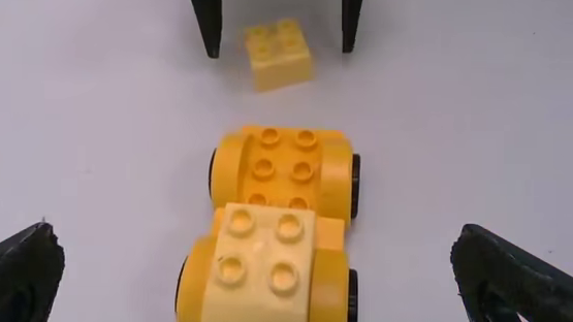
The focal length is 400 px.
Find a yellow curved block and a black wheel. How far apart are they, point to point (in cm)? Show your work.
Yellow curved block: at (294, 168), depth ≈ 16.6 cm
Black wheel: at (353, 318), depth ≈ 12.7 cm
Gap in the image plane ≈ 4.4 cm
Depth gap = 16.6 - 12.7 = 3.9 cm
Straight-line distance = √(gap in the image plane² + depth gap²) = √(4.4² + 3.9²) = 5.9 cm
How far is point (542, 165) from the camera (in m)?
0.17
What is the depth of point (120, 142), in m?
0.22
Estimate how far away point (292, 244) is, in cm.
13.0
